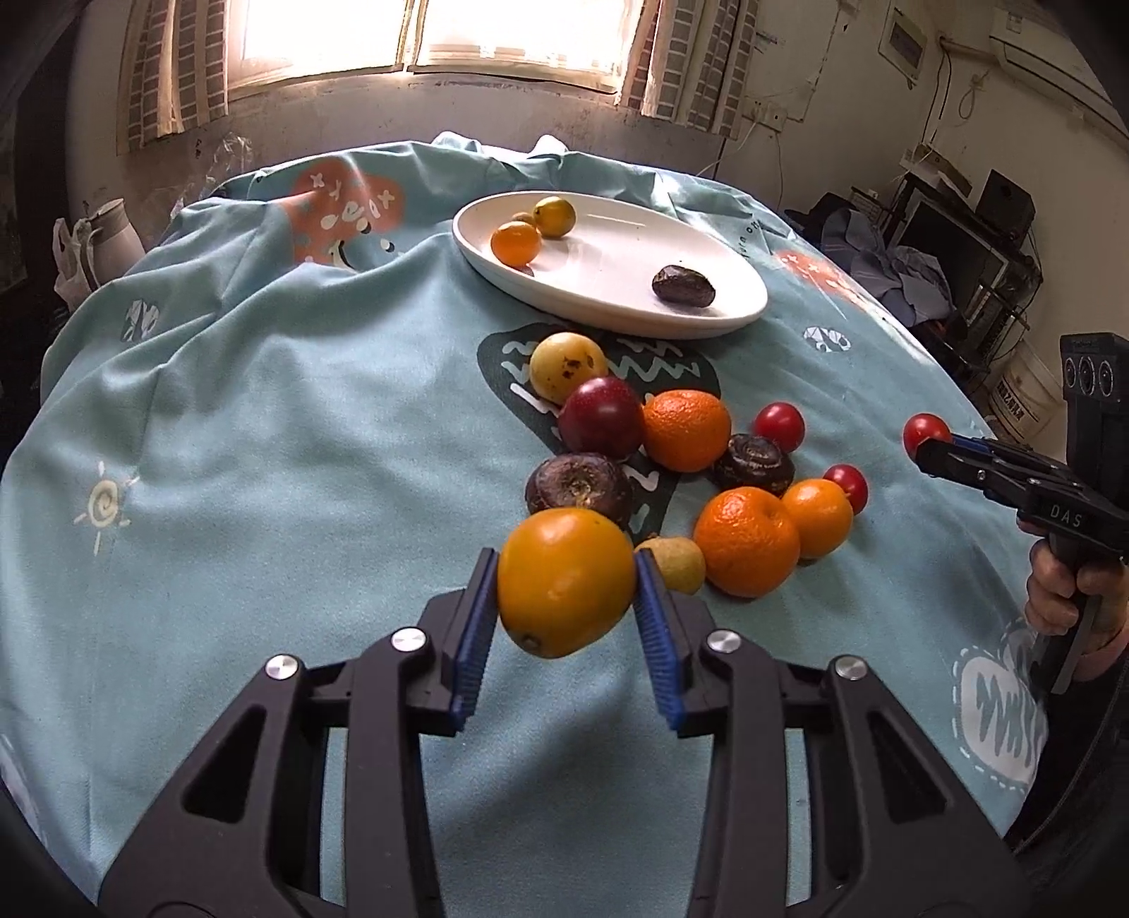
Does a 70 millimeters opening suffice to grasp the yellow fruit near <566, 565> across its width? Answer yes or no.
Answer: yes
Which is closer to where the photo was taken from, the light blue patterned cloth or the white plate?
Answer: the light blue patterned cloth
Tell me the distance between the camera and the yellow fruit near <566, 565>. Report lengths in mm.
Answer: 100 millimeters
